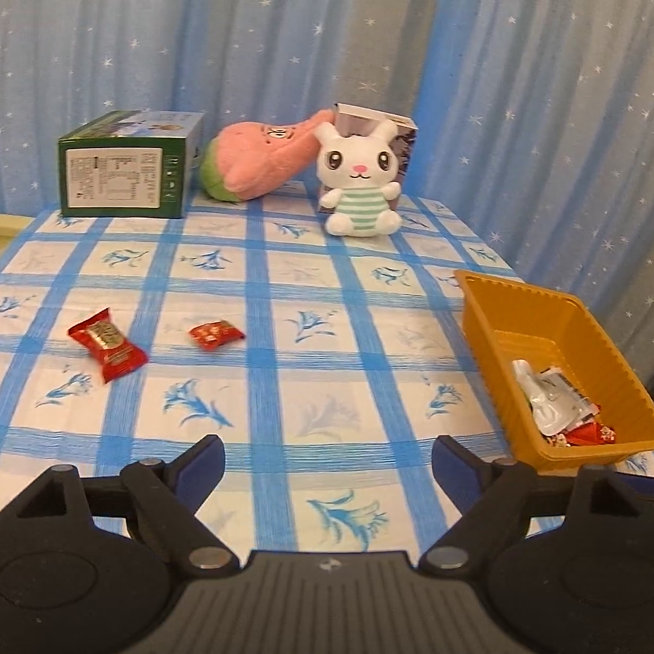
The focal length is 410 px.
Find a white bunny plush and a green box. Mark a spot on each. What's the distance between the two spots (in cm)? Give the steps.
White bunny plush: pixel (359, 167), depth: about 55.9 cm
Green box: pixel (127, 163), depth: about 49.2 cm
Gap across the image: about 33.5 cm
Depth gap = 55.9 - 49.2 = 6.7 cm
Straight-line distance = sqrt(gap across the image^2 + depth gap^2) = sqrt(33.5^2 + 6.7^2) = 34.2 cm
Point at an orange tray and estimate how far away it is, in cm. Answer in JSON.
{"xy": [509, 319], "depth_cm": 50.4}
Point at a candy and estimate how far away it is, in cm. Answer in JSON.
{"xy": [118, 359], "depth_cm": 32.4}
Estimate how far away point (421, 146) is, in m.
0.834
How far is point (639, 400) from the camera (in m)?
0.366
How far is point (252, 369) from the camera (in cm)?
37.5
